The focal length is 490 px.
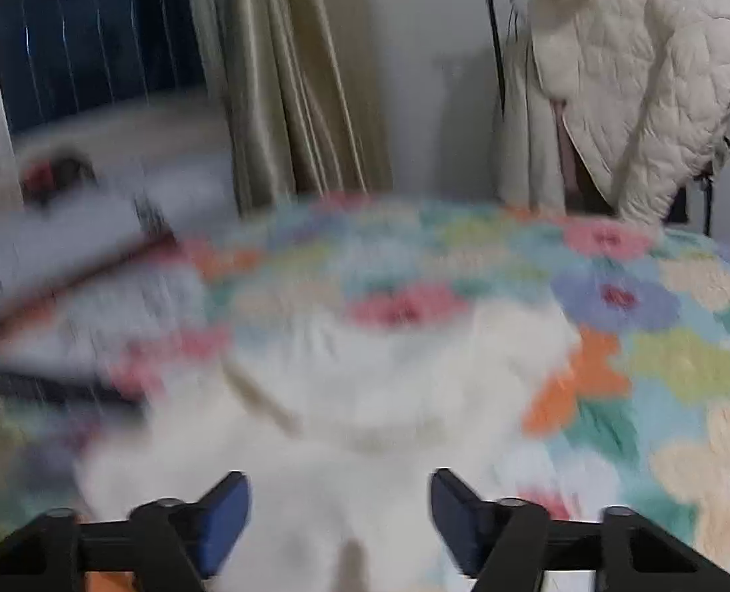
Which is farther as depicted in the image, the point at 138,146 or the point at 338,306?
the point at 138,146

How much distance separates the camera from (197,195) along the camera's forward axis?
3.270 ft

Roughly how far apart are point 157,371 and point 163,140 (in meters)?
0.981

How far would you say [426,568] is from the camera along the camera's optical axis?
0.806ft

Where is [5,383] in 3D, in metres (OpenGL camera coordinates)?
(-0.196, -0.041, -0.218)

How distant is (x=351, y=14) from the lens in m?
1.458

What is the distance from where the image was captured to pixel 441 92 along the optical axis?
156.8cm

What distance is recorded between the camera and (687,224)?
950 millimetres

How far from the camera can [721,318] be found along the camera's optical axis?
455mm

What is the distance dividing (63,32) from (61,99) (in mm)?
236

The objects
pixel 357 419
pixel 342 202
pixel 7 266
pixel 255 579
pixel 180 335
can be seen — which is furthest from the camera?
pixel 342 202

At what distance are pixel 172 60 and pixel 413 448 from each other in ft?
5.444

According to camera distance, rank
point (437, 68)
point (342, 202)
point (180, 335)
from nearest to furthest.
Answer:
point (180, 335) → point (342, 202) → point (437, 68)

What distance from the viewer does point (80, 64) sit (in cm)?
126.1

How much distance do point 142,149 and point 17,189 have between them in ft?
1.220

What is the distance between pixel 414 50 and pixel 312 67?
0.403 m

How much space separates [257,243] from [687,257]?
75.1 centimetres

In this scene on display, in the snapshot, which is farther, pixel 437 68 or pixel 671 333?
pixel 437 68

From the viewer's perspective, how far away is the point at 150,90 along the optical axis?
1.473 metres

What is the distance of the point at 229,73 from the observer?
1316 millimetres

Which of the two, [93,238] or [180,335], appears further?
[93,238]

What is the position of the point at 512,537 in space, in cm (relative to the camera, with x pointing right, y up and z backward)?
(2.7, -4.2, -7.8)

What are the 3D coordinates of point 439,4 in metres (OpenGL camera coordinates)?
(0.251, 0.969, -1.428)
